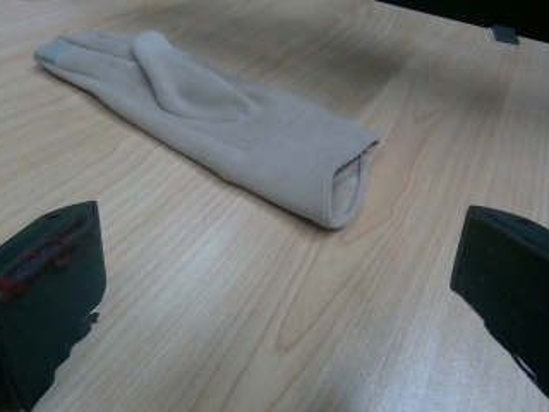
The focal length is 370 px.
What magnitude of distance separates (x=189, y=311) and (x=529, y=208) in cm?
18.1

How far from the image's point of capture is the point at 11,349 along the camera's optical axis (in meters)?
0.054

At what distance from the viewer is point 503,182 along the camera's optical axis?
218 mm

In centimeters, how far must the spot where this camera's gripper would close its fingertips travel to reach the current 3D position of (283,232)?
5.7

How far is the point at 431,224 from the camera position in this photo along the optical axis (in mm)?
186

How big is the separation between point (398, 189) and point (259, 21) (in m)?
0.246

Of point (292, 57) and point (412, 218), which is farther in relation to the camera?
point (292, 57)

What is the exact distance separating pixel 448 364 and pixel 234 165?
12.9 centimetres

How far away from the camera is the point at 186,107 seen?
23.2 cm

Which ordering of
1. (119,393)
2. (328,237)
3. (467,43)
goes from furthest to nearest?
(467,43) → (328,237) → (119,393)

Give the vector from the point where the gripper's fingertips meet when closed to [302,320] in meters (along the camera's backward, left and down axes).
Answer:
(-0.026, -0.010, 0.035)

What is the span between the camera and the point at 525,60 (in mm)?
354

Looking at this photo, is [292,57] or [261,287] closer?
[261,287]

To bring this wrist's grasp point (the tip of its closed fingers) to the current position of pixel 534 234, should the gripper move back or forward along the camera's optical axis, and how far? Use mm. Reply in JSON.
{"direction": "back", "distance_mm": 38}

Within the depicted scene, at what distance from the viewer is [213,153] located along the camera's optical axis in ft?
0.665

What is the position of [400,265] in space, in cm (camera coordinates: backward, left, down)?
(-16.5, -5.4, 2.5)

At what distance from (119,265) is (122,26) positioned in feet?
0.858

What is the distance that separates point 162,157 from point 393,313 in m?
0.136

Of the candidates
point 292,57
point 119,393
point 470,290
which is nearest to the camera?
point 470,290

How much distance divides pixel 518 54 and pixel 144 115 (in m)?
0.348

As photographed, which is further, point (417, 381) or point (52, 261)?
point (417, 381)

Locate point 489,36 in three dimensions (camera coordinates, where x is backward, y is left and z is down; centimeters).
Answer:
(-39.2, -21.6, -17.1)

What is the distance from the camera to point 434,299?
0.155 m

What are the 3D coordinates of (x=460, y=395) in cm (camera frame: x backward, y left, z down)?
(-12.8, -6.2, 6.3)

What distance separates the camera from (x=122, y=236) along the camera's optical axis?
0.156 m

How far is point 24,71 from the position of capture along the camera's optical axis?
24.6 centimetres

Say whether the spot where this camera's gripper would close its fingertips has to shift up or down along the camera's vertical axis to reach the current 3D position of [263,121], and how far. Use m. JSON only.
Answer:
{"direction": "up", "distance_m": 0.061}
